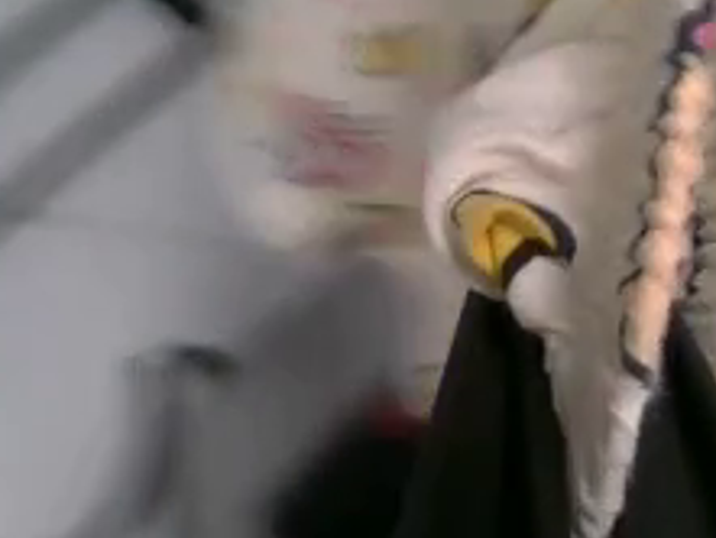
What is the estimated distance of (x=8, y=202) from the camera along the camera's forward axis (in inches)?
45.06

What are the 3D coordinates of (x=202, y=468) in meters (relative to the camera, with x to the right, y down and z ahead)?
(-0.110, 0.146, 0.772)

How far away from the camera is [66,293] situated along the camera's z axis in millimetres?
1103

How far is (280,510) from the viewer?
751 millimetres

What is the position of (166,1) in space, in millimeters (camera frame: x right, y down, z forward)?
(-215, -306, 1240)

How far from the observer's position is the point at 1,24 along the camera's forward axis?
123.9 centimetres

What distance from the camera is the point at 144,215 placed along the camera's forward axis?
44.86 inches

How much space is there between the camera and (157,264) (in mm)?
1115

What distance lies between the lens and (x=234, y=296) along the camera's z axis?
1102mm

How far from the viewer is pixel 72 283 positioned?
3.632 ft

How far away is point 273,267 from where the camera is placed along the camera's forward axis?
111.2cm

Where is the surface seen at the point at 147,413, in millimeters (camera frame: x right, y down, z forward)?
(-203, 144, 1053)
